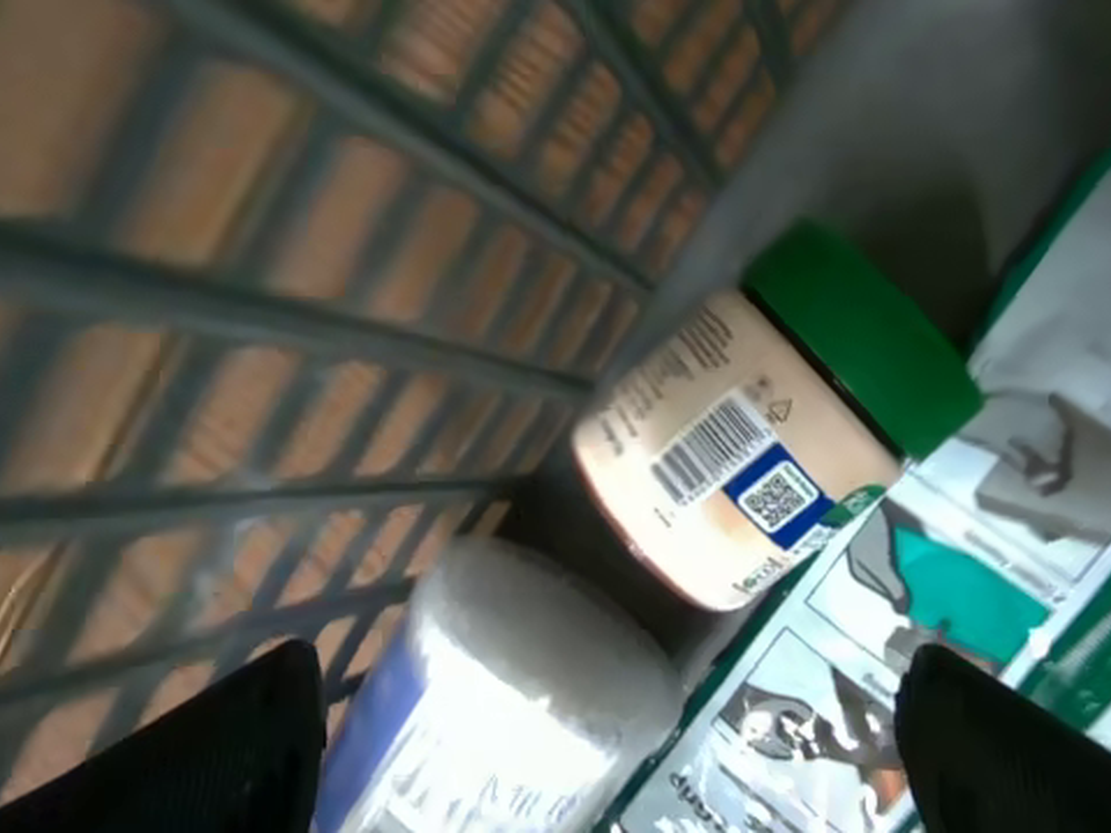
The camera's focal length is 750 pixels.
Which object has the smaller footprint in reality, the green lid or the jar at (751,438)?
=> green lid
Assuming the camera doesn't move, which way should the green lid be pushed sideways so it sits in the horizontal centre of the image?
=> left
